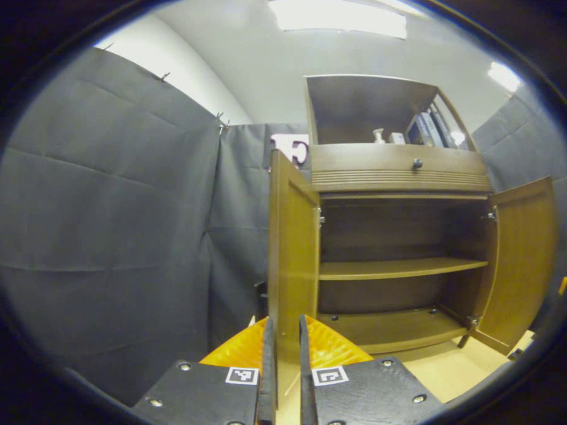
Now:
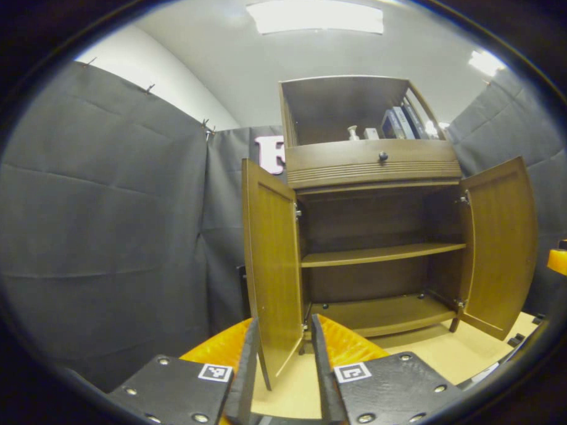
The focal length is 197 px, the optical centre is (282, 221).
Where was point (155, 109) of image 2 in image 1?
[168, 98]
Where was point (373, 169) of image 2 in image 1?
[404, 177]
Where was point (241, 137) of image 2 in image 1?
[256, 133]
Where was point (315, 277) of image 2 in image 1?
[327, 287]
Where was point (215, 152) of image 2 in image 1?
[228, 146]
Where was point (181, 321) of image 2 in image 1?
[180, 323]
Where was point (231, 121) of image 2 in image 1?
[245, 116]
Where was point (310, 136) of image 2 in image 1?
[332, 136]
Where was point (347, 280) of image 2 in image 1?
[360, 292]
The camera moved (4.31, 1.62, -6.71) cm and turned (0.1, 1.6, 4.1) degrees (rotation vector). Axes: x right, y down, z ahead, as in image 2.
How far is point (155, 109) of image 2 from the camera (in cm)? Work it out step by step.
Same point in image 1: (168, 98)
Lens distortion: too large to triangulate
Estimated depth ≈ 89.9 cm
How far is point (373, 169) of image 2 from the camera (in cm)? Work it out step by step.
Same point in image 1: (404, 177)
Lens distortion: too large to triangulate
Estimated depth ≈ 54.9 cm
